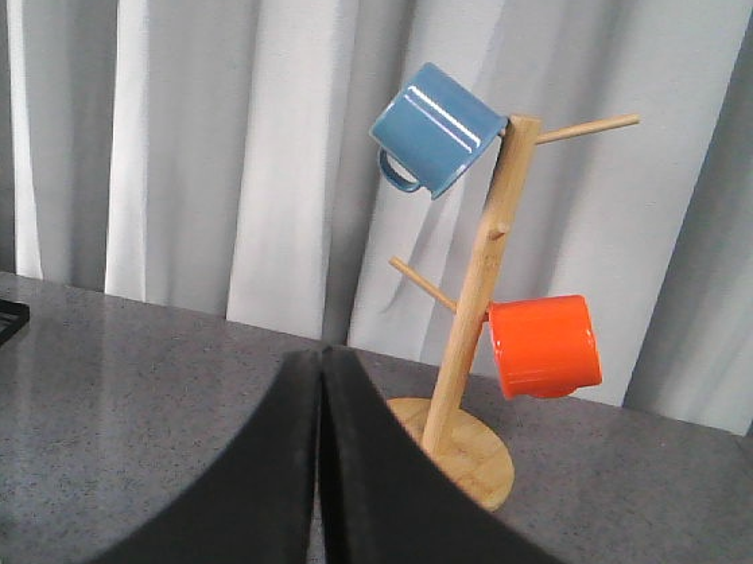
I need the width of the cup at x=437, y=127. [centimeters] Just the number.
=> 6.6
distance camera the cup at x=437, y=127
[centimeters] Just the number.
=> 43.3
